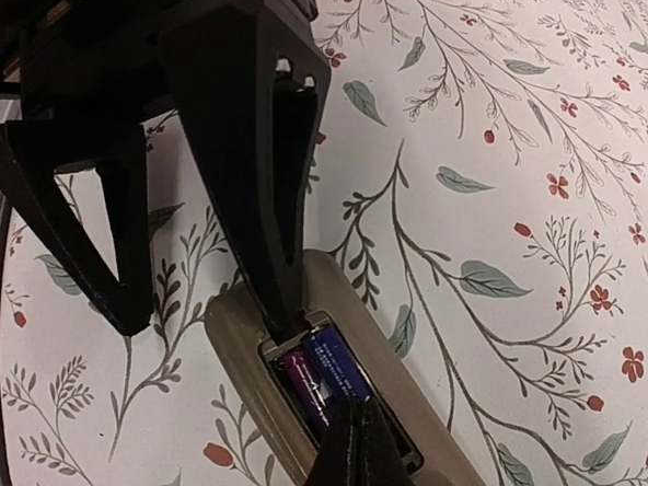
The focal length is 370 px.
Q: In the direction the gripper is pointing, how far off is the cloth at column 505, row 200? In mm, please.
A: 82 mm
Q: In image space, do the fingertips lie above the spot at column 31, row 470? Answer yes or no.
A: Yes
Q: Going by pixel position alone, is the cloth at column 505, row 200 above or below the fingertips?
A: Above
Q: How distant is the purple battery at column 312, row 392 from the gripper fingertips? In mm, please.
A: 14 mm
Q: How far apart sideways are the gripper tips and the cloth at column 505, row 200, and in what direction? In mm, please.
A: Right by 67 mm
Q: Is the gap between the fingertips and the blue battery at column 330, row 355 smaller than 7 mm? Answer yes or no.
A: No
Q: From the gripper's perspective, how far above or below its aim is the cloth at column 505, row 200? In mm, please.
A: Up by 29 mm
